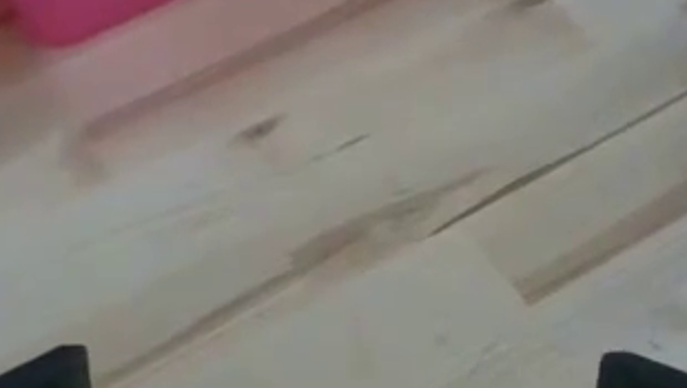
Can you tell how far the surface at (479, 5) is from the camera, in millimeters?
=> The depth is 356mm.
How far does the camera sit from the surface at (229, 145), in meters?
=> It's about 0.311m away.
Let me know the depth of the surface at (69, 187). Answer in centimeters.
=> About 30.0cm from the camera.
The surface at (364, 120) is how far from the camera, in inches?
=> The depth is 12.5in.
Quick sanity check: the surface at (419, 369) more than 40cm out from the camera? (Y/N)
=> N
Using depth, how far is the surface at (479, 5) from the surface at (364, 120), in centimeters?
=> I get 8.9cm.
